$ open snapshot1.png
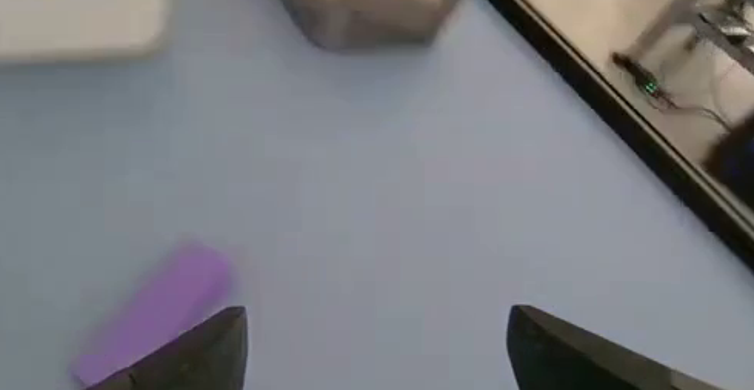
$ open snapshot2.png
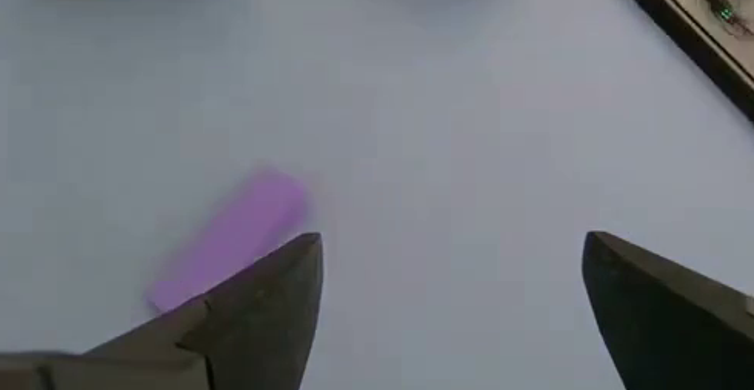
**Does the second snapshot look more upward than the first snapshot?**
no

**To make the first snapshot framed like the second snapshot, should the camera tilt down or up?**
down

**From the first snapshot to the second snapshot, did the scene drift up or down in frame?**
up

